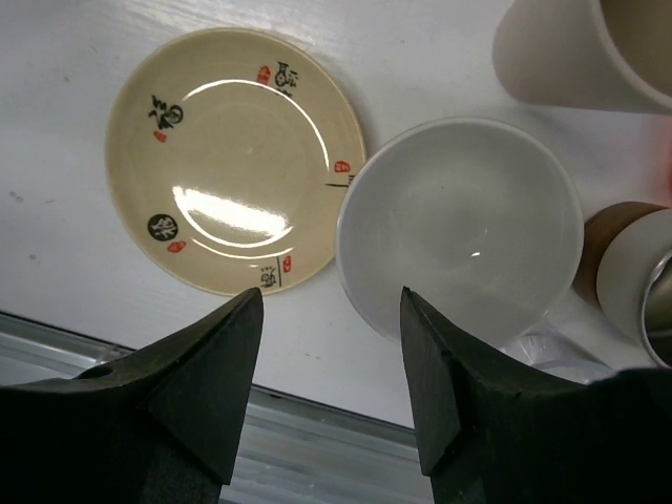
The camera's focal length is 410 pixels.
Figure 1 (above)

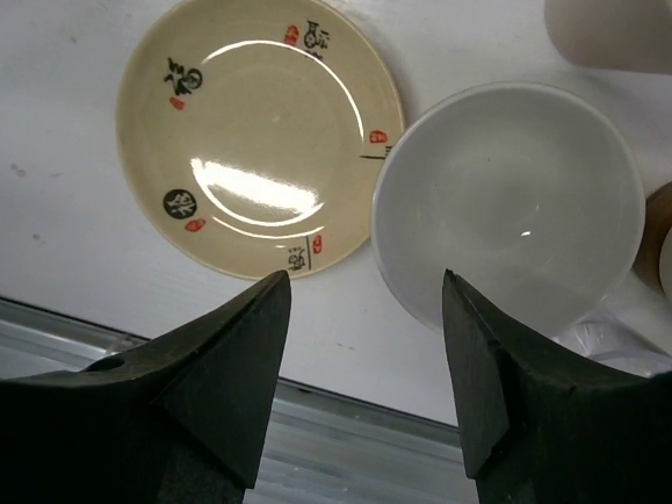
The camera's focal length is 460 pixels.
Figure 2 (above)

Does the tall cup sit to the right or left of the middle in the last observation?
Right
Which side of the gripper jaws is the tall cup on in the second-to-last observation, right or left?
Right
